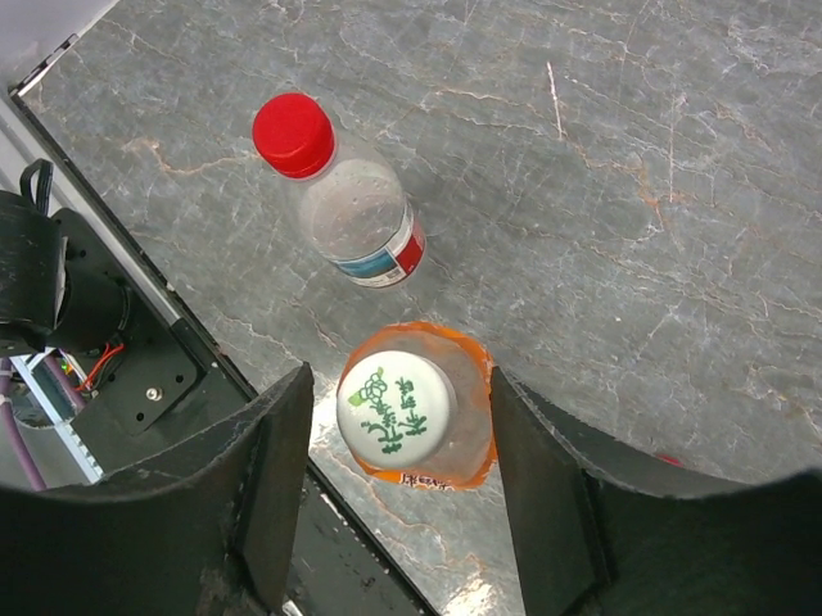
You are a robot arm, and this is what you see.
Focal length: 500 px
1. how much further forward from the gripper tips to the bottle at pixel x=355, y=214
119 millimeters.
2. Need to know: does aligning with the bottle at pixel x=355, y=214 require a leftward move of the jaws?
Yes.
